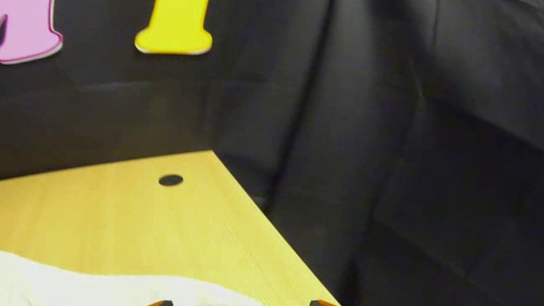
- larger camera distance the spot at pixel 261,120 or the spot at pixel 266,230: spot at pixel 261,120
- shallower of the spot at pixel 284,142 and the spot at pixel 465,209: spot at pixel 465,209
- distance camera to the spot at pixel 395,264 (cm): 51.0
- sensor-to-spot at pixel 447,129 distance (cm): 45.0
